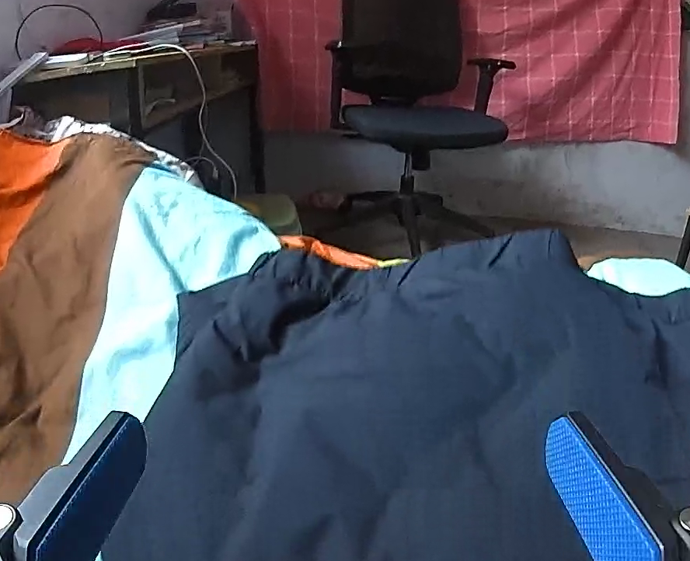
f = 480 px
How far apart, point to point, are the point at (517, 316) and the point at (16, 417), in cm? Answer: approximately 43.0 cm
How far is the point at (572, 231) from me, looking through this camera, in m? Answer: approximately 1.912 m
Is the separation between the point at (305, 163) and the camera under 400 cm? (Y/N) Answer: Y
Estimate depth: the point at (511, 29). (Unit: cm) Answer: approximately 158.9 cm
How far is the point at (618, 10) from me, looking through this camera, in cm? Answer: approximately 148.7 cm
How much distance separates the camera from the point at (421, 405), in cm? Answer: approximately 23.8 cm
